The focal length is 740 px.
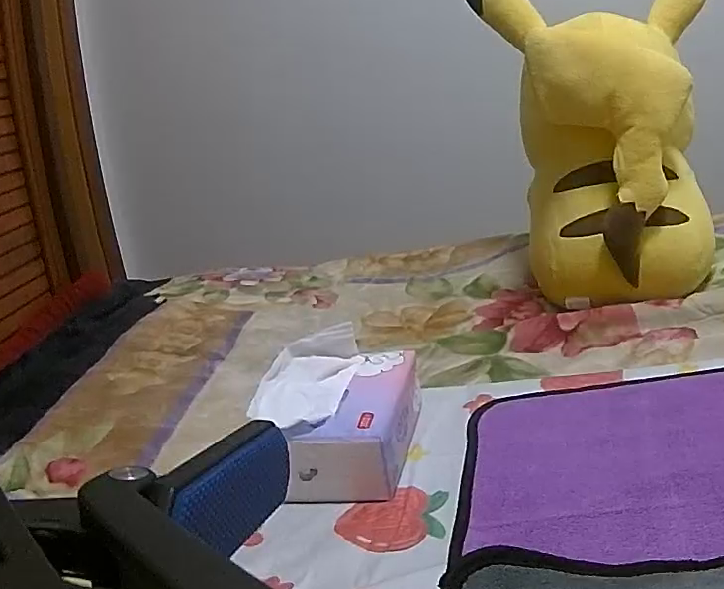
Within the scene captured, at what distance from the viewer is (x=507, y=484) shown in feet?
1.65

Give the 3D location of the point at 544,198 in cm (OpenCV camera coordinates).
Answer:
(22.5, -11.9, 88.9)

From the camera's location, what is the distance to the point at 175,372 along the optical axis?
83.6cm

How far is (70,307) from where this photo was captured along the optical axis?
3.269 ft

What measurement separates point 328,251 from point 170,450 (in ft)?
4.45

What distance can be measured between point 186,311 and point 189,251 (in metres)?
1.11

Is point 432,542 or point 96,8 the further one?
point 96,8

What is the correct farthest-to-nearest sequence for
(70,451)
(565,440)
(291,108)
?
(291,108) → (70,451) → (565,440)

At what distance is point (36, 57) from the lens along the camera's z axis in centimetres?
95.6

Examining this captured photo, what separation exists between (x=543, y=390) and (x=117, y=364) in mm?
506

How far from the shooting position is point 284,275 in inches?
46.12

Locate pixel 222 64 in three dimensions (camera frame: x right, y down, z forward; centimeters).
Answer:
(-39.6, -60.3, 189.9)

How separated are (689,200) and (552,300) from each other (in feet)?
0.70

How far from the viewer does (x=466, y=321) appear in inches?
36.01

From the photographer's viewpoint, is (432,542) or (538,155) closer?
(432,542)

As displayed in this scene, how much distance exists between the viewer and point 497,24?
943 mm

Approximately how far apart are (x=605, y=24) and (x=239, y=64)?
127.8cm

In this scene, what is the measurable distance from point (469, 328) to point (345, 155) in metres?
1.11

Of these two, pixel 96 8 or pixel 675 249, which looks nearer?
pixel 675 249

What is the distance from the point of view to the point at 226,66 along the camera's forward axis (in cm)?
189.8

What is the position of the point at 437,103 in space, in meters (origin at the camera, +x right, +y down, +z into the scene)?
(0.183, -0.482, 1.818)

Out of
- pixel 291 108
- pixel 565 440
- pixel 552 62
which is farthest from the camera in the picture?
pixel 291 108

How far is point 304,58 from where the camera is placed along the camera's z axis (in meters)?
1.85
